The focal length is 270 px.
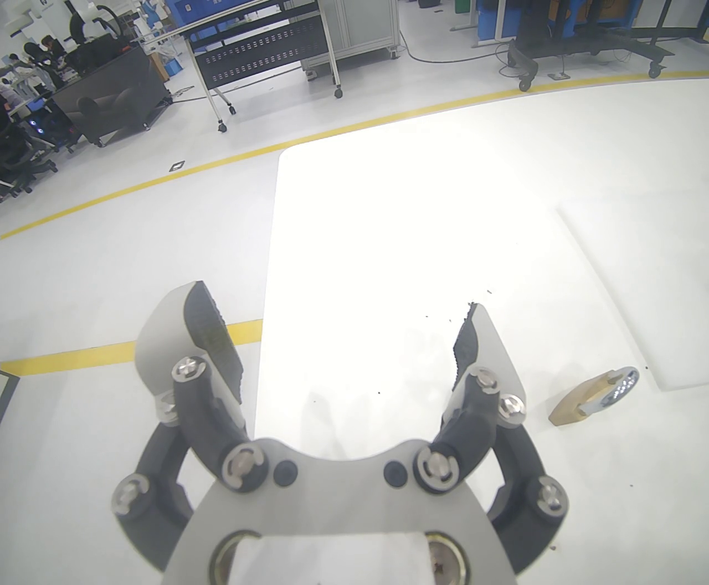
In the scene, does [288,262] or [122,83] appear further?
[122,83]

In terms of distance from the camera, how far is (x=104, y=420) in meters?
1.100

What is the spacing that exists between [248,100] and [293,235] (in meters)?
3.357

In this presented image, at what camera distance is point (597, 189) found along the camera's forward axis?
0.282 metres

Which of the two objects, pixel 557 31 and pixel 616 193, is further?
pixel 557 31

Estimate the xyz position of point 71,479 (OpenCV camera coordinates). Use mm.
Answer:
(-1127, 770, 976)

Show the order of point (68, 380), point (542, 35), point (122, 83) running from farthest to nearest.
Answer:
1. point (122, 83)
2. point (542, 35)
3. point (68, 380)

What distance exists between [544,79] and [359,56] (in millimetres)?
1971

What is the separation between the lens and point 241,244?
1542 mm

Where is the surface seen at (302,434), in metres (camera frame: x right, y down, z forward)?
(-0.034, 0.116, 0.215)

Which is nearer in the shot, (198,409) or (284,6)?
(198,409)

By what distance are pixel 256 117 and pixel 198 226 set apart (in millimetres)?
1478

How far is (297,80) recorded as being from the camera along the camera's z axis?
2816 millimetres

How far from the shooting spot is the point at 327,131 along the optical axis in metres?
2.038

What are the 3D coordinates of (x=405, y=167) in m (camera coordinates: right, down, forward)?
(0.087, -0.179, 0.371)

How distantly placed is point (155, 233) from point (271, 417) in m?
2.107

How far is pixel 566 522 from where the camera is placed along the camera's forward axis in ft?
0.506

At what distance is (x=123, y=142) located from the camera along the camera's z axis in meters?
3.126

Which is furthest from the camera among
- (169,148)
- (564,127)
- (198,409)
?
(169,148)

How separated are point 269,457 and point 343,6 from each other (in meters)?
3.445

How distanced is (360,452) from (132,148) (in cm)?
411.1

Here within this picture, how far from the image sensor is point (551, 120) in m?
0.361

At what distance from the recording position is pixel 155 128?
10.191 ft
